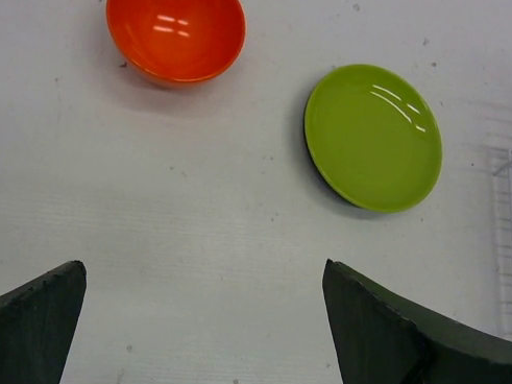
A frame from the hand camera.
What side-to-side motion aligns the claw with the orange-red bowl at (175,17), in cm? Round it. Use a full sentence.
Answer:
The lateral move that lines the hand up with the orange-red bowl at (175,17) is 3 cm to the left.
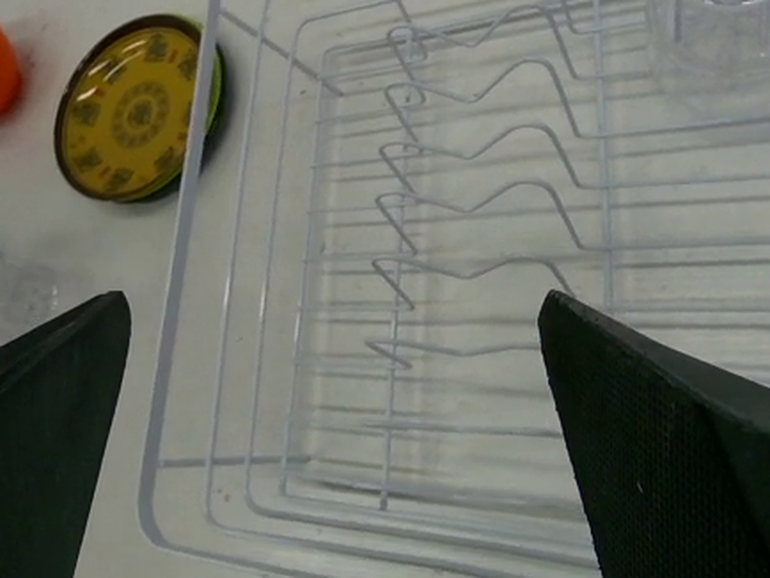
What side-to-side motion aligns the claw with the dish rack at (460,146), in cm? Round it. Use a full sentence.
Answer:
The lateral move that lines the hand up with the dish rack at (460,146) is 7 cm to the right.
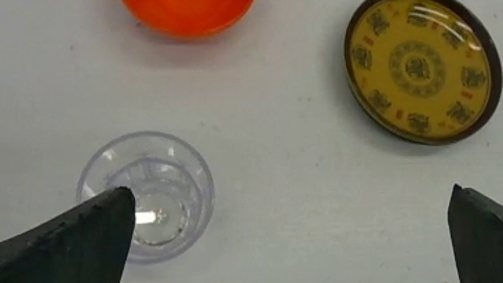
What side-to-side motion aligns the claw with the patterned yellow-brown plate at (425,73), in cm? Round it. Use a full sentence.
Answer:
The lateral move that lines the hand up with the patterned yellow-brown plate at (425,73) is 11 cm to the right.
